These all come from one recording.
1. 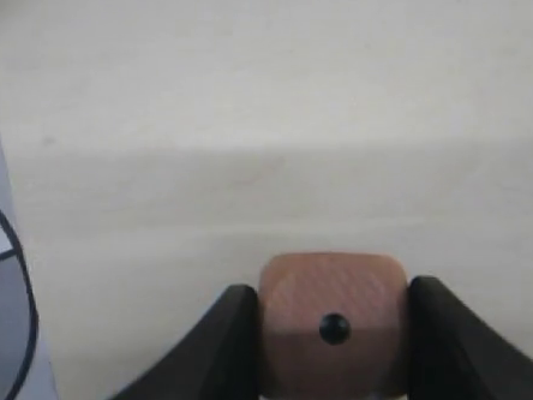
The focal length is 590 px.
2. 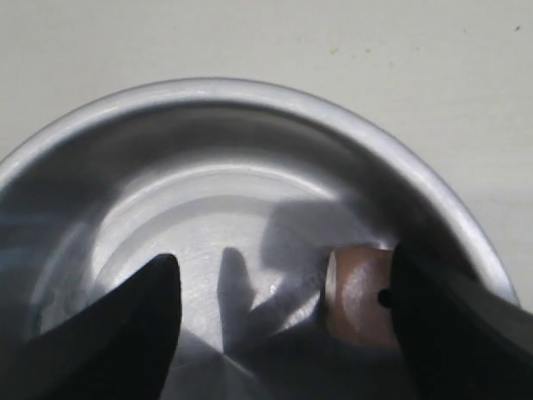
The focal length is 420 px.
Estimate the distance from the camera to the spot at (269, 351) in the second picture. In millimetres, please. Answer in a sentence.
The camera is separated from the spot at (269, 351) in the second picture by 158 millimeters.
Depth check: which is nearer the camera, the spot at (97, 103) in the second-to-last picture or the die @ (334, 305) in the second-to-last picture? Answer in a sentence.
Of the two, the spot at (97, 103) in the second-to-last picture and the die @ (334, 305) in the second-to-last picture, the one nearest the camera is the die @ (334, 305) in the second-to-last picture.
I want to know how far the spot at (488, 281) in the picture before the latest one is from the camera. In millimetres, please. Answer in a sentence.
The camera sees the spot at (488, 281) in the picture before the latest one at a depth of 198 millimeters.
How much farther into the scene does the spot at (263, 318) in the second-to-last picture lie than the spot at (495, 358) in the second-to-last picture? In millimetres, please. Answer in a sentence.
The front-to-back separation from the spot at (495, 358) in the second-to-last picture back to the spot at (263, 318) in the second-to-last picture is 30 millimeters.
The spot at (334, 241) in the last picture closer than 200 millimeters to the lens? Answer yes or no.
yes
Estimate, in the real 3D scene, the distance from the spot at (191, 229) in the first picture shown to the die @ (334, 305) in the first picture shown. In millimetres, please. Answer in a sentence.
Taking depth into account, the spot at (191, 229) in the first picture shown and the die @ (334, 305) in the first picture shown are 91 millimeters apart.
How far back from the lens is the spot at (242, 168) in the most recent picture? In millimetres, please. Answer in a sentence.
The range from the camera to the spot at (242, 168) in the most recent picture is 165 millimeters.
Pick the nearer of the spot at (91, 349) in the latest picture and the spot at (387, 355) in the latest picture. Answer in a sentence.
Comparing the spot at (91, 349) in the latest picture with the spot at (387, 355) in the latest picture, the nearer to the camera is the spot at (91, 349) in the latest picture.
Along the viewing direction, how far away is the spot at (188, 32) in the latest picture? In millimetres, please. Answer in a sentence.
The range from the camera to the spot at (188, 32) in the latest picture is 182 millimeters.
